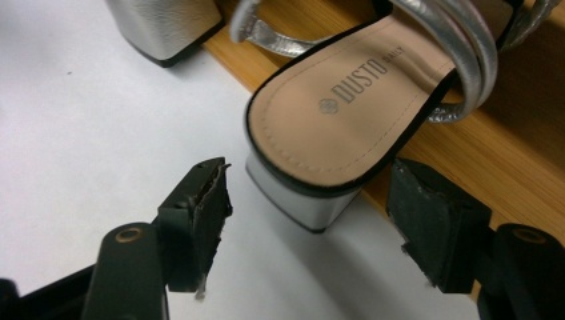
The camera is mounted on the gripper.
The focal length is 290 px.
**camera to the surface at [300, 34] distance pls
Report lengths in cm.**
18.4 centimetres.

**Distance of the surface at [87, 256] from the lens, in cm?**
14.6 centimetres.

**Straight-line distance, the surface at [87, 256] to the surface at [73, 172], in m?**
0.048 metres.

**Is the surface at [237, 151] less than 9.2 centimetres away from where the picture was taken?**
No.

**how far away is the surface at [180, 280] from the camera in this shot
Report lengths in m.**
0.070 metres.

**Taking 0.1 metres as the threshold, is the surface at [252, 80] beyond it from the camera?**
Yes.

